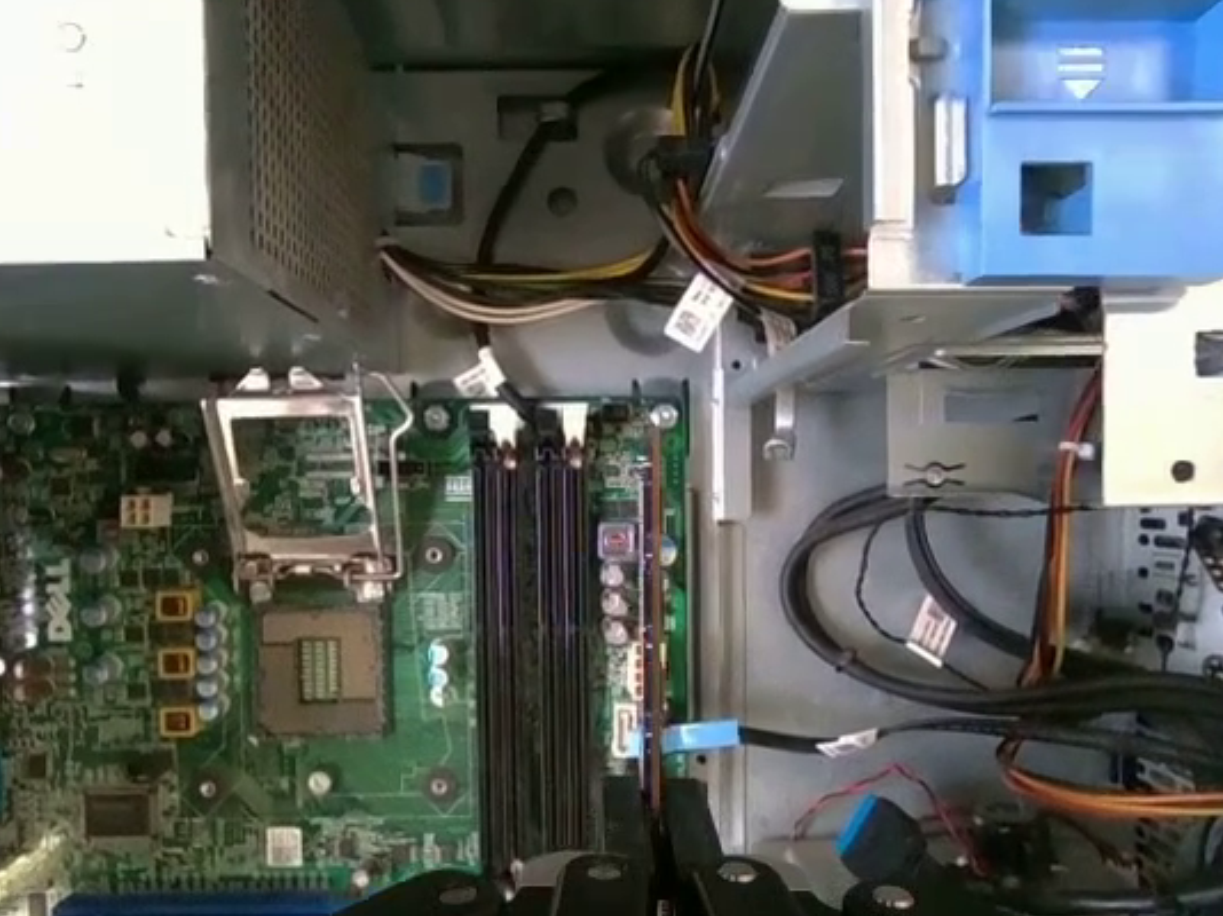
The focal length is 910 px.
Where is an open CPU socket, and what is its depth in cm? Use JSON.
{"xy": [326, 667], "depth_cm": 28.9}
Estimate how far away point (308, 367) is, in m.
0.257
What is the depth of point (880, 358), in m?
0.208
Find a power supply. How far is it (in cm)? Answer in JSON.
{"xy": [65, 129], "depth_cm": 14.3}
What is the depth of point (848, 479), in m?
0.303
